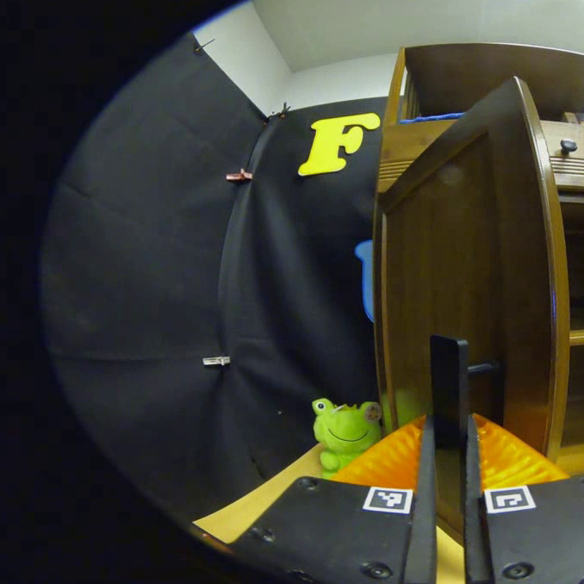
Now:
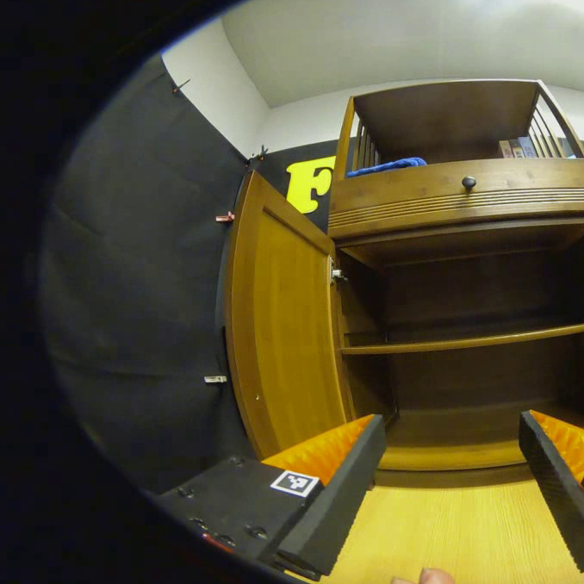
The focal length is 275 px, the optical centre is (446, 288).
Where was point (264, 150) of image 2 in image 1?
[286, 107]
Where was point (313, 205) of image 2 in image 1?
[341, 163]
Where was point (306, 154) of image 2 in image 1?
[334, 111]
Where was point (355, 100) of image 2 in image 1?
[407, 51]
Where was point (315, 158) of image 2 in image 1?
[345, 115]
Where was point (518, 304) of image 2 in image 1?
[572, 292]
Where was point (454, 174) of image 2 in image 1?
[547, 134]
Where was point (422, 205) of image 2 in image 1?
hidden
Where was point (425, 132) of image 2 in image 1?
[481, 93]
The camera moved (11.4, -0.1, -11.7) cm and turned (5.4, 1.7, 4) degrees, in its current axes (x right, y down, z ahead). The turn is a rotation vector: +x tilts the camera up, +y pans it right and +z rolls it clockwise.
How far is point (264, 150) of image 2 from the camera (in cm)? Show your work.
Match in image 1: (286, 107)
Lens distortion: too large to triangulate
Depth ≈ 101.2 cm
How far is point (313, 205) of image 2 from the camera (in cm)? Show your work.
Match in image 1: (341, 163)
Lens distortion: too large to triangulate
Depth ≈ 97.4 cm
